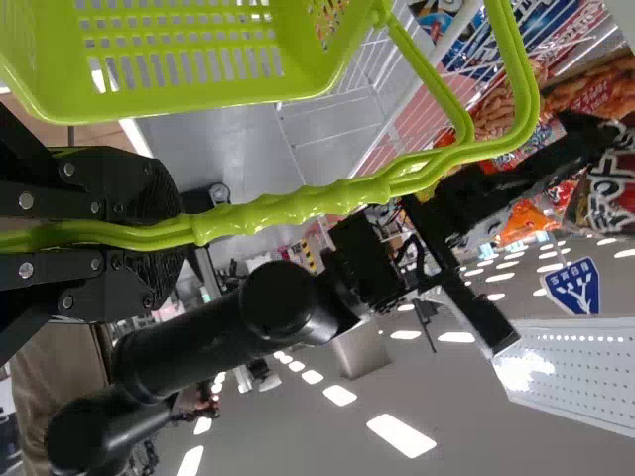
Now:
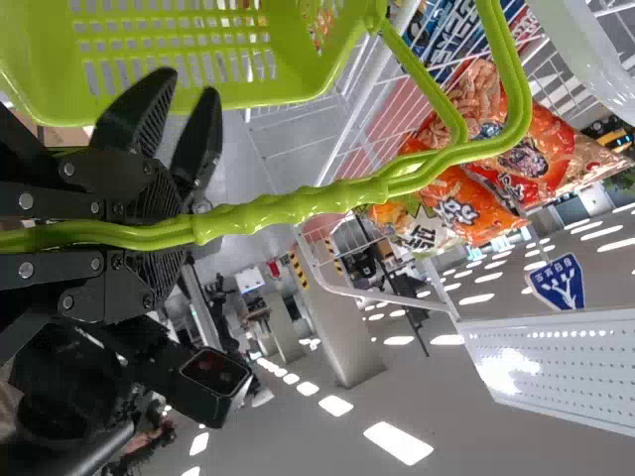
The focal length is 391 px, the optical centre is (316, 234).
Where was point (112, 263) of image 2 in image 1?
on the gripper
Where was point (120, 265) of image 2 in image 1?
on the gripper
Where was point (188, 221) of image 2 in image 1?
moved
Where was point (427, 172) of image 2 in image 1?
moved
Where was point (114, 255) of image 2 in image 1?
on the gripper
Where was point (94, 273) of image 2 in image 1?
on the gripper
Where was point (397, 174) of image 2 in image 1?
moved
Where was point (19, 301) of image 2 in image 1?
on the gripper
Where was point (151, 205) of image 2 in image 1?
on the gripper
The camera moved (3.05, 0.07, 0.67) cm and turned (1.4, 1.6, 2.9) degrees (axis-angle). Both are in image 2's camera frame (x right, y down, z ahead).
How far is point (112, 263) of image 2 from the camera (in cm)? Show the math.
Match in image 1: it moves with the camera, so can't triangulate
Depth ≈ 13.6 cm
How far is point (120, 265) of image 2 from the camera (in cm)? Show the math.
Match in image 1: it moves with the camera, so can't triangulate
Depth ≈ 13.7 cm
